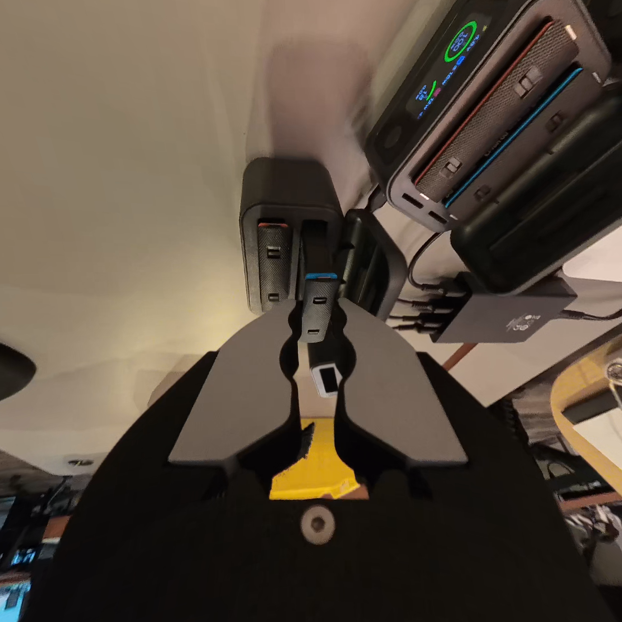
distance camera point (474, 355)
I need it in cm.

35.1

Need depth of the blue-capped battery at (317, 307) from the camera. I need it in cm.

12.9

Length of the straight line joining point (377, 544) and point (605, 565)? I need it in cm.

683.6

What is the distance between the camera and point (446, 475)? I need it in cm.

5.9

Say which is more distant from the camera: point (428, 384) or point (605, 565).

point (605, 565)

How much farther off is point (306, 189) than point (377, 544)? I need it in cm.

9.0

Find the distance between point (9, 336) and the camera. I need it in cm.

24.2

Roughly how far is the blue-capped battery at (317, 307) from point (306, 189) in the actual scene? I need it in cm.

5.5

